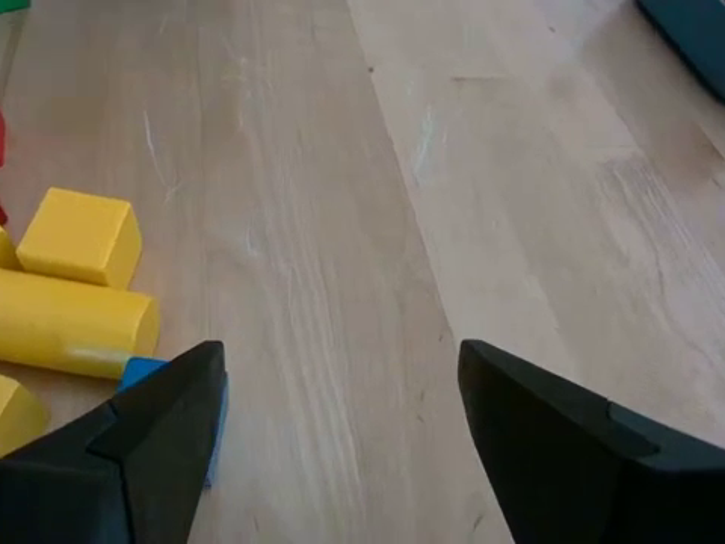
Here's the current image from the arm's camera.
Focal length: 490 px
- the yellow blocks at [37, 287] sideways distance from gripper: 9.4 centimeters to the left
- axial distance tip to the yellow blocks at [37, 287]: 5.0 centimeters
